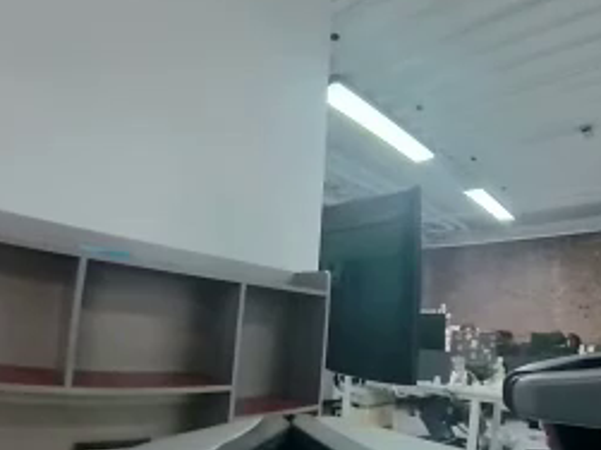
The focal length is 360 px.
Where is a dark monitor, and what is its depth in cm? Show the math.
Pixel: (372, 278)
Edge pixels: (371, 197), (371, 379)
Apparent span = 379 − 197 = 182 px
True span ≈ 69.6 cm
Distance = focal length × true span / apparent span = 360 × 69.6 / 182 = 137.7 cm
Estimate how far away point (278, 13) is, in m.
1.080
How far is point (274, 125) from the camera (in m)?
1.003
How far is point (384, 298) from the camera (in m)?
1.272
